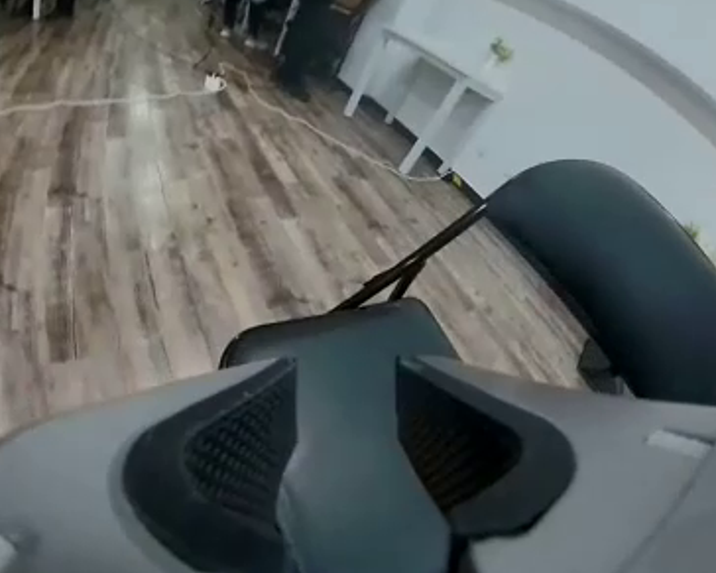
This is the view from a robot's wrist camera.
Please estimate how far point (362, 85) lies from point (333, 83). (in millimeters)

880 millimeters

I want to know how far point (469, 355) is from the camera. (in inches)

45.5 inches

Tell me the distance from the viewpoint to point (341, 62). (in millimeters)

2448 millimeters

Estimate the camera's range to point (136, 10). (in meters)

1.815 meters

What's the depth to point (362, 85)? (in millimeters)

1928 millimeters

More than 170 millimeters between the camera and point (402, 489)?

Yes

